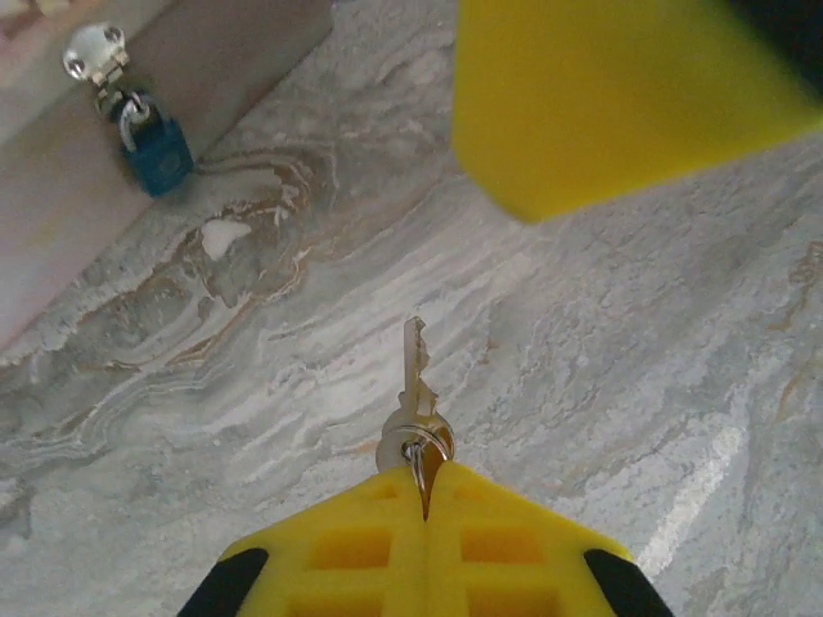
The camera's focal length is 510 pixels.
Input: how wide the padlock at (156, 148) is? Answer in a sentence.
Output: The breadth of the padlock at (156, 148) is about 2.4 cm.
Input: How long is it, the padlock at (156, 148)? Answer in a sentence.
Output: At its longest, the padlock at (156, 148) measures roughly 4.0 cm.
